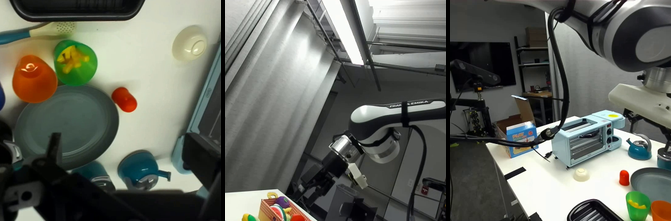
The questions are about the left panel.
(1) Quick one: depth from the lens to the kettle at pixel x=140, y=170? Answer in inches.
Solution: around 25.7 in
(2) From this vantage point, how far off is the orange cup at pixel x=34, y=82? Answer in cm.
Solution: around 44.1 cm
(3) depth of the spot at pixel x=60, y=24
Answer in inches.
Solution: around 16.1 in
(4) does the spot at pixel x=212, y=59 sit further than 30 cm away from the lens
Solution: yes
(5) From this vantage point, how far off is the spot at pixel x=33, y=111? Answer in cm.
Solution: around 48.0 cm
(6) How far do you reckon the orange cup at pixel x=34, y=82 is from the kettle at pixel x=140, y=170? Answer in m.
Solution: around 0.388 m
